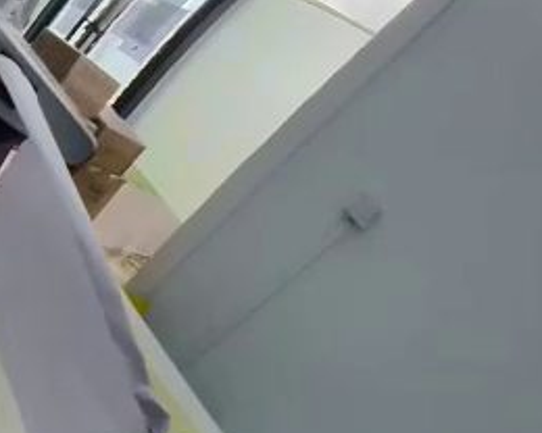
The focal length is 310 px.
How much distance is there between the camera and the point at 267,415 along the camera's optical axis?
0.84 metres

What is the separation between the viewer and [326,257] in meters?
0.94

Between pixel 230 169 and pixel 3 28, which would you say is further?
pixel 230 169

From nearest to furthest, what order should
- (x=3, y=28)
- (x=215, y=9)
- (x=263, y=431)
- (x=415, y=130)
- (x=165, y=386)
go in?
(x=3, y=28), (x=165, y=386), (x=263, y=431), (x=415, y=130), (x=215, y=9)

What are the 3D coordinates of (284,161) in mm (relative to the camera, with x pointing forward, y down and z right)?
(1030, -172, 44)

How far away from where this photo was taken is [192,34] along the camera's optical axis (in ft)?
5.25

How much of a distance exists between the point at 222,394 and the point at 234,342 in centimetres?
17.6

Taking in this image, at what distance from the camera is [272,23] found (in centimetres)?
157.9

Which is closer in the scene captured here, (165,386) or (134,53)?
(165,386)

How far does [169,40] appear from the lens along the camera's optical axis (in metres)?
1.63

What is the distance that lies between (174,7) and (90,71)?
118.8 centimetres

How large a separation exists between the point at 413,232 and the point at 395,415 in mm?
498

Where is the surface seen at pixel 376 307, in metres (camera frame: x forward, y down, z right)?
(0.874, 0.237, 0.298)

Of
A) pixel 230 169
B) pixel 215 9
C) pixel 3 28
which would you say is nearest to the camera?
pixel 3 28

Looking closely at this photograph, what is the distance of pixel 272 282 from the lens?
3.101ft

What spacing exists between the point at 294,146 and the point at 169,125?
0.83 meters

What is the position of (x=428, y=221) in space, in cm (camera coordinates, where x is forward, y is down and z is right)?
(90.4, 0.3, 43.8)

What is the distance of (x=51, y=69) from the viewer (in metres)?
0.80

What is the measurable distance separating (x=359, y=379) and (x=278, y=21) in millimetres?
1609

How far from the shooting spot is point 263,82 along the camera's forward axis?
1497mm

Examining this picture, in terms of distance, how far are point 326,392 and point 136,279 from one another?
2.390 ft

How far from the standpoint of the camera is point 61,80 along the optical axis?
0.80 metres

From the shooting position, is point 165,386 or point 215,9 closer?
point 165,386
